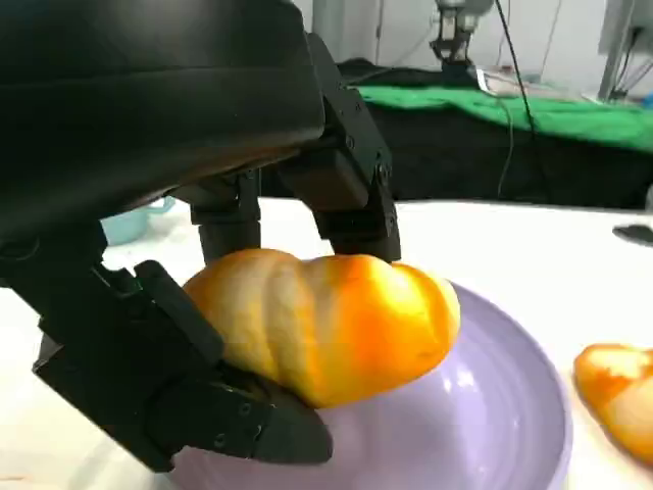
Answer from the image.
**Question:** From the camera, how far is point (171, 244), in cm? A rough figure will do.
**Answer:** 35

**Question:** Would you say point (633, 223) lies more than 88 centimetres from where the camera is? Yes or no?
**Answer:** no

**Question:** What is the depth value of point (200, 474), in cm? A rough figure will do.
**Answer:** 15

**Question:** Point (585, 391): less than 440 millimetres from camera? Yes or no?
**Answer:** yes

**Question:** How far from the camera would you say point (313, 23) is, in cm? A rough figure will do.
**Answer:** 146

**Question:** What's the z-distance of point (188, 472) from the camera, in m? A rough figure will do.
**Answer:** 0.14

